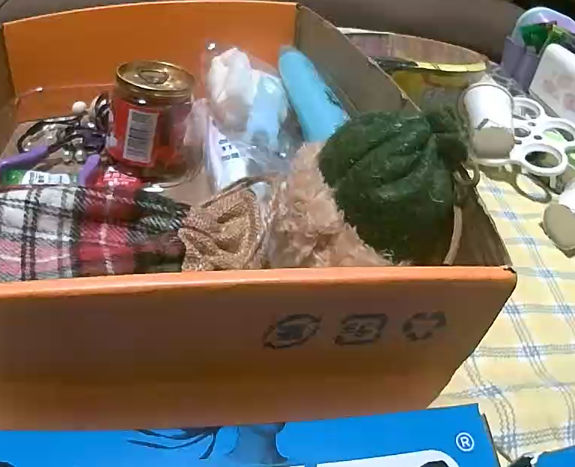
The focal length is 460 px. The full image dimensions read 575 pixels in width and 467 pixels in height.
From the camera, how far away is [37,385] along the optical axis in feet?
0.37

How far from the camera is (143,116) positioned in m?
0.25

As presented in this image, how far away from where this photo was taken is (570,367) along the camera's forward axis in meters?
0.22

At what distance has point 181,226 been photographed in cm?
19.5

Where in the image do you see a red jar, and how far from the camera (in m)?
(153, 120), 0.254 m

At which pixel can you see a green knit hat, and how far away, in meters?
[387,187], 0.155 meters

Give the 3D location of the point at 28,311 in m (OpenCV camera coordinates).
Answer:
(-0.060, 0.016, 0.094)

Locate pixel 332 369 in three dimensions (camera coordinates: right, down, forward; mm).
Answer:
(13, 39, 129)

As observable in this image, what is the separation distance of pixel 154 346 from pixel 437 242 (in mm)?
101

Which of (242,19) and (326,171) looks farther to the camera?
(242,19)

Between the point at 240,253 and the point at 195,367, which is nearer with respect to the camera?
the point at 195,367

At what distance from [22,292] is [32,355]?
0.078ft

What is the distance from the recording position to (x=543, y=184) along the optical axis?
14.32 inches

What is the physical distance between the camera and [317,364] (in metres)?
0.13

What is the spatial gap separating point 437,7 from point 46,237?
1208 mm

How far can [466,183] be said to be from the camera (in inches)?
6.06

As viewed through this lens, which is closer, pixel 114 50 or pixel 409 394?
pixel 409 394

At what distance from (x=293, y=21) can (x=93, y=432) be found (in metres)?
0.33

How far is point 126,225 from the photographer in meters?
0.19
